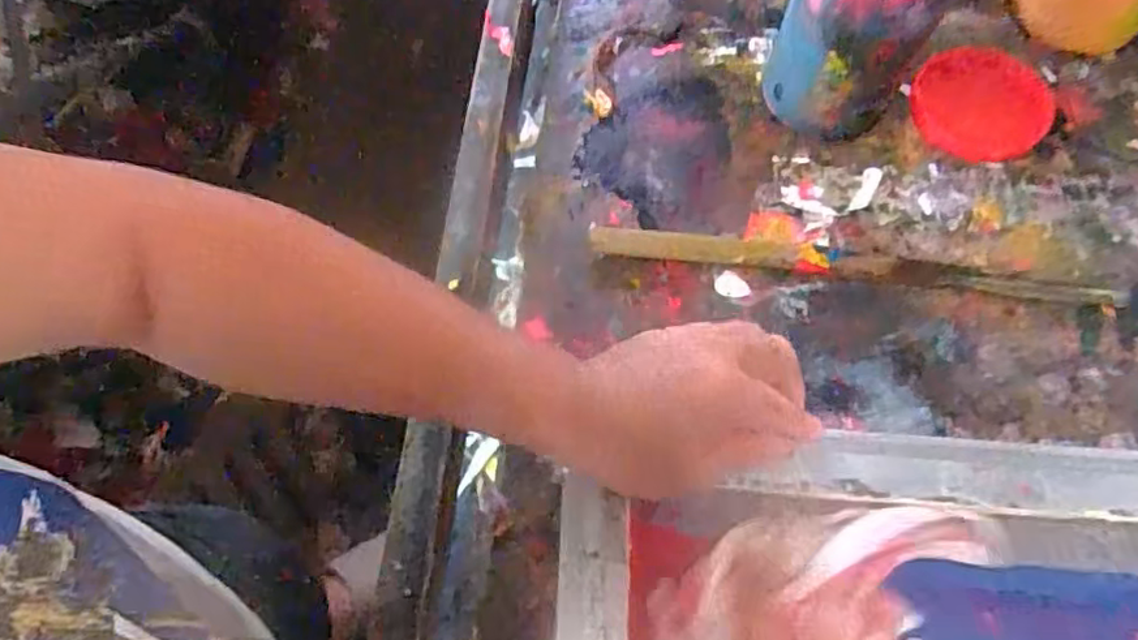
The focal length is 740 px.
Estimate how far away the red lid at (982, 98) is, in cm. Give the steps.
Opposite edges: (907, 102), (1057, 102)
Actual size ≈ 11.2 cm
Apparent size = 1057 − 907 = 150 px
Distance from the camera = focal length × actual size / apparent size = 740 × 11.2 / 150 = 55.3 cm
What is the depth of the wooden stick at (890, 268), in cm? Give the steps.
Opposite edges: (590, 237), (1127, 295)
Actual size ≈ 37.3 cm
Apparent size = √((1127 − 590)² + (295 − 237)²) = 540 px
Distance from the camera = focal length × actual size / apparent size = 740 × 37.3 / 540 = 51.1 cm
